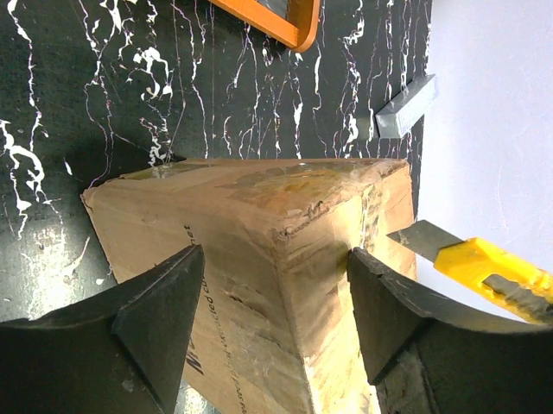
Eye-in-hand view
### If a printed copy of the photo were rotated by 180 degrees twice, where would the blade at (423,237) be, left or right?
Right.

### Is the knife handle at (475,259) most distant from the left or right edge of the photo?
Left.

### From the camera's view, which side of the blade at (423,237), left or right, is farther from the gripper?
Right.

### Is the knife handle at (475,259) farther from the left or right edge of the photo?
Left.

